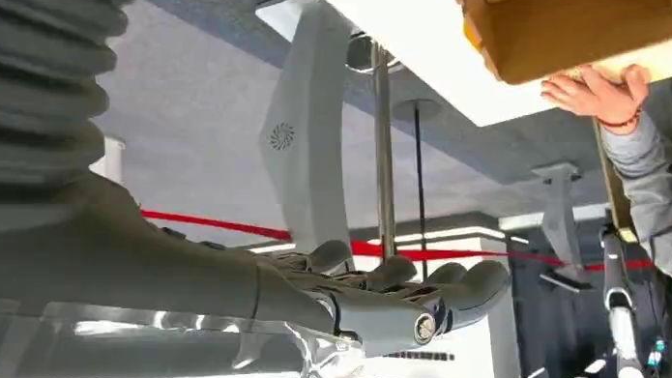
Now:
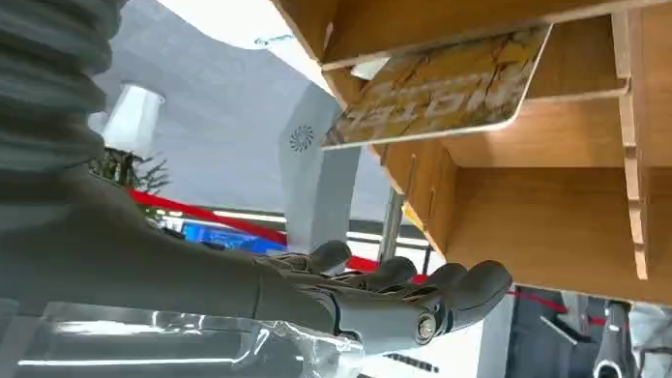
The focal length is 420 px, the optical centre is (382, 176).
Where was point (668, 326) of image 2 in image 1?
[668, 208]
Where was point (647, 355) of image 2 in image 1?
[655, 241]
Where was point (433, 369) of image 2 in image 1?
[449, 357]
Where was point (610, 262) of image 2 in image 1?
[646, 18]
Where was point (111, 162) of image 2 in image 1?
hidden
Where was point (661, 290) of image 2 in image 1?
out of view
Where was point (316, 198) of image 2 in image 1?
[310, 190]
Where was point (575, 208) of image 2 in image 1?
out of view
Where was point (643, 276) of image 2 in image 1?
out of view
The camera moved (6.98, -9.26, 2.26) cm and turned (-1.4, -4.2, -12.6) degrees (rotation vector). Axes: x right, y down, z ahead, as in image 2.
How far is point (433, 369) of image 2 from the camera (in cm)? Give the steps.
Same point in image 1: (449, 357)
Lens distortion: small
With the camera's turn undone = (449, 357) rotated by (1.4, 4.2, 12.6) degrees = (440, 360)
Shift in y = 360 − 369 = -9 px, too small to triangulate
Depth ≈ 506.8 cm
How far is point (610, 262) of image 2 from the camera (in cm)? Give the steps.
Same point in image 1: (646, 18)
Lens distortion: small
With the camera's turn undone = (646, 18) rotated by (1.4, 4.2, 12.6) degrees = (725, 66)
Shift in y = 66 − 262 = -196 px
Pixels from centre = 66 − 176 = -110 px
Depth = (focal length × move down − pixels from centre × move ahead) / shift = (420 × (-9.26) − (-110) × 2.26) / (-196) = (-3889.2 − (-248.6)) / (-196) = -3640.6 / (-196) = 18.6 cm
